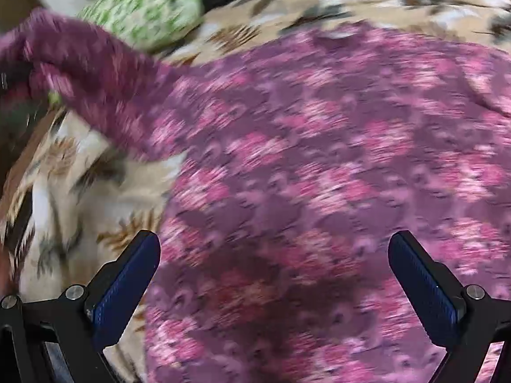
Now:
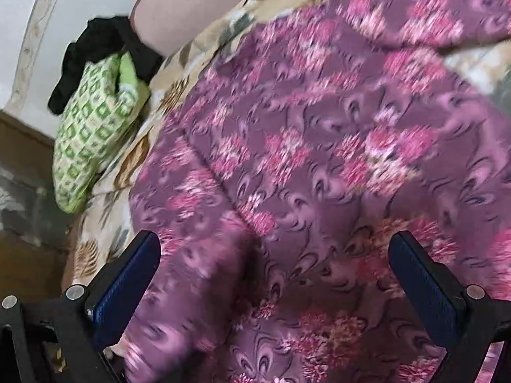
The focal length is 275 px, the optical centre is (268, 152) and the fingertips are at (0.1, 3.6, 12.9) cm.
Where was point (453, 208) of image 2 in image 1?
out of view
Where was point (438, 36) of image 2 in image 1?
out of view
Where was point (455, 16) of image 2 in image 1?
out of view
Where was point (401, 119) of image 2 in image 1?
[494, 156]
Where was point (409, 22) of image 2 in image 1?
[503, 97]
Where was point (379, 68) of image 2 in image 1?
[478, 115]
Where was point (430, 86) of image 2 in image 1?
[510, 145]
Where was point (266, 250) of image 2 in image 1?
[358, 215]
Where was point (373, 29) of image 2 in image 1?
[480, 87]
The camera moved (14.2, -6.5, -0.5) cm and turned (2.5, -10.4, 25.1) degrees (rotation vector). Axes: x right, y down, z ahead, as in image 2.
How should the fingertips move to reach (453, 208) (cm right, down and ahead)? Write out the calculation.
In image 1: out of view, so can't triangulate
Depth ≈ 12.0 cm
Right of the camera ≈ 9.9 cm
Down from the camera ≈ 3.0 cm
Offset = (right, down, depth) - fingertips = (9.9, 3.0, 12.0) - (0.1, 3.6, 12.9) = (9.8, -0.6, -0.9) cm
If I closed now, would that point be between the fingertips? no
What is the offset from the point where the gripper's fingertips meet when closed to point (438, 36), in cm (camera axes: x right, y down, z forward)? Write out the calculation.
In image 1: out of view, so can't triangulate
Depth ≈ 16.4 cm
Right of the camera ≈ 12.7 cm
Down from the camera ≈ -8.7 cm
Offset = (right, down, depth) - fingertips = (12.7, -8.7, 16.4) - (0.1, 3.6, 12.9) = (12.6, -12.3, 3.5) cm
If I closed now, would that point be between the fingertips? no
